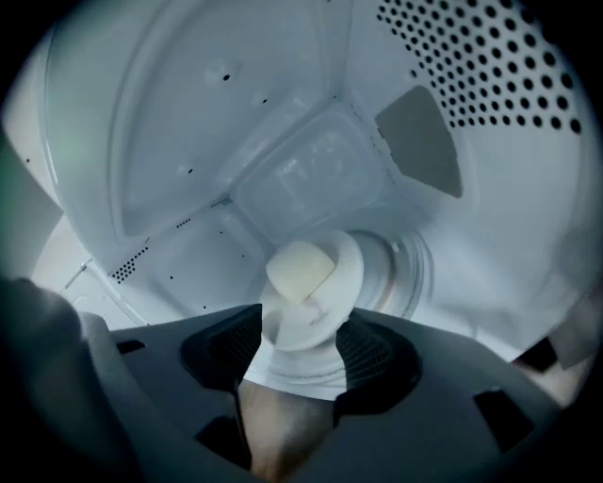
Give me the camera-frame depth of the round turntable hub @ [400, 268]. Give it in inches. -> It's 4.4 inches away.
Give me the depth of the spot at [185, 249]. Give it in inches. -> It's 7.2 inches away.
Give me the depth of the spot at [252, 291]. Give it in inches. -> It's 9.5 inches away.
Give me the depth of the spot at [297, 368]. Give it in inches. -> It's 3.6 inches away.
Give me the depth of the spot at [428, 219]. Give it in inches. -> It's 4.7 inches away.
